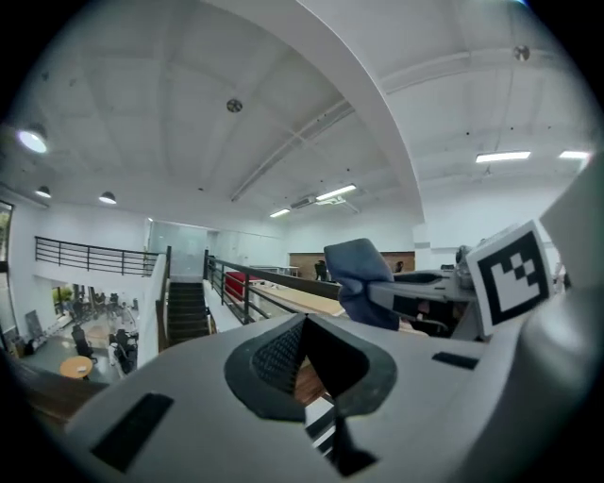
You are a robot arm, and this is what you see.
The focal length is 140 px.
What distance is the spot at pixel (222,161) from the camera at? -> Roughly 334.0 centimetres
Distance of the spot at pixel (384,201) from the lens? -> Roughly 414.1 centimetres
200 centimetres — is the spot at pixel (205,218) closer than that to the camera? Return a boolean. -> False
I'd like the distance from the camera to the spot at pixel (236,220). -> Roughly 592.4 centimetres
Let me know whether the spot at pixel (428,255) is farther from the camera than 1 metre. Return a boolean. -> True
